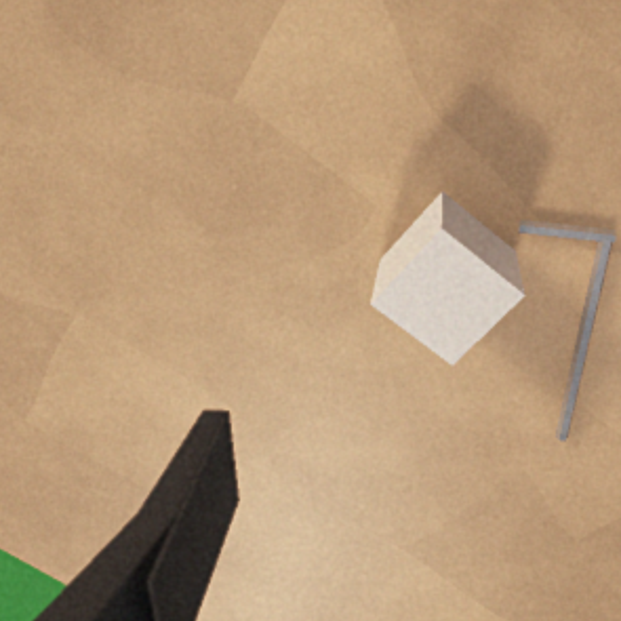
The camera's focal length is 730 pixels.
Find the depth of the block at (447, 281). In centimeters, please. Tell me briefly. 21.6 cm, roughly.
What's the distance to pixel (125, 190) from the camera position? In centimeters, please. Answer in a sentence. That's 25.7 cm.
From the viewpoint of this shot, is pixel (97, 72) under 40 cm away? yes
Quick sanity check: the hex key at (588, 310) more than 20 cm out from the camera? yes
